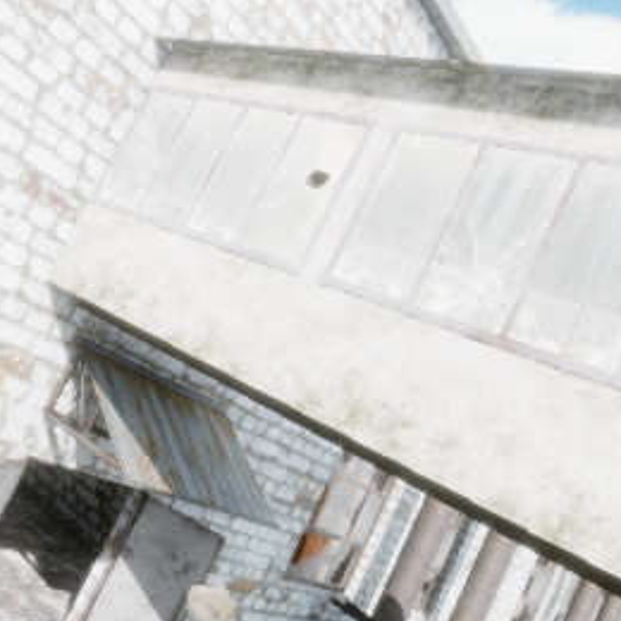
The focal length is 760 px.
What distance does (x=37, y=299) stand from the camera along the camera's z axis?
26.5 ft

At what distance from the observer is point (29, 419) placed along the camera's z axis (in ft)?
28.0

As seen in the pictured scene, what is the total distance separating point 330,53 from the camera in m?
7.01

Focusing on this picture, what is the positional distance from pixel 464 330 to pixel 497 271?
4085 mm

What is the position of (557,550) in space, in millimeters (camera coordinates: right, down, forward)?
(1521, 1521, 5710)

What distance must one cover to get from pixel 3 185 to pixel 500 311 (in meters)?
5.79

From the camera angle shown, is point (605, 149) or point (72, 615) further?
point (72, 615)

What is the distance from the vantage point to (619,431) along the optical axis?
5218mm

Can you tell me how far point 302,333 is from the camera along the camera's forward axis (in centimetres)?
641

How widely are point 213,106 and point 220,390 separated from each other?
13.6 ft

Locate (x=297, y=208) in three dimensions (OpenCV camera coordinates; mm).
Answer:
(-243, -1516, 11324)

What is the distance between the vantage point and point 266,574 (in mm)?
13795

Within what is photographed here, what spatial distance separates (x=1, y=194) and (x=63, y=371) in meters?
2.39

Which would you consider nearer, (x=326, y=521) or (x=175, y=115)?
(x=175, y=115)

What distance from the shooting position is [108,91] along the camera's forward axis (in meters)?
7.96

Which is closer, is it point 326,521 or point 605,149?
point 605,149

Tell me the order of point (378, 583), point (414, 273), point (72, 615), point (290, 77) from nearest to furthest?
point (290, 77)
point (72, 615)
point (414, 273)
point (378, 583)

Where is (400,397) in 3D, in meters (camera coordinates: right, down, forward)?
(0.58, 0.59, 5.87)

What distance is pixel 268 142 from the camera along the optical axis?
34.0 ft

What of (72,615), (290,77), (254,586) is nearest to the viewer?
(290,77)

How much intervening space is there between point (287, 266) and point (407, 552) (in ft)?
34.3

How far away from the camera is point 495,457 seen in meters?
5.46

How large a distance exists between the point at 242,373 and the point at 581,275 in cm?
452
